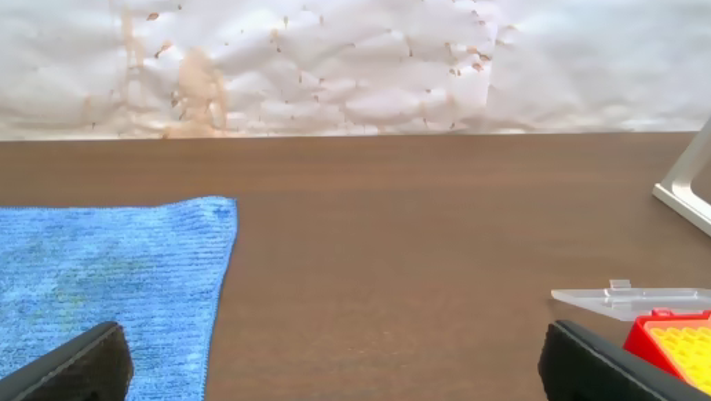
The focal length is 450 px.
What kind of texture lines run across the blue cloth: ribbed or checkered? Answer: Ribbed
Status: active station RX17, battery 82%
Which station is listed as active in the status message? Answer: Station RX17
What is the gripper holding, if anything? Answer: The gripper is not holding anything.
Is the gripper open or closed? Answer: It is open
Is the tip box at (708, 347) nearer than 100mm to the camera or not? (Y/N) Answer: N
